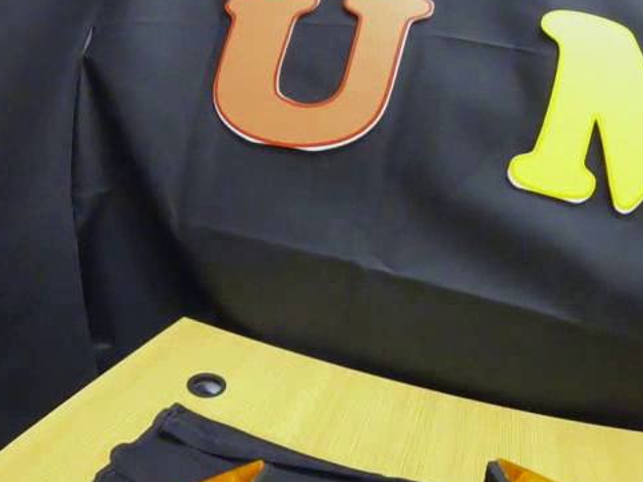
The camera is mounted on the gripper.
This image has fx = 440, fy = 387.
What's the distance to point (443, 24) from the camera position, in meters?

Approx. 0.475 m.

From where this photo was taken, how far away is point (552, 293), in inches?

Approx. 18.6 in.

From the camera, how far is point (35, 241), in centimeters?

Approx. 65.9 cm.

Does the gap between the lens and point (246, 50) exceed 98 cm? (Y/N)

N.

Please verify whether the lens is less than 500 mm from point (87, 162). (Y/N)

N.

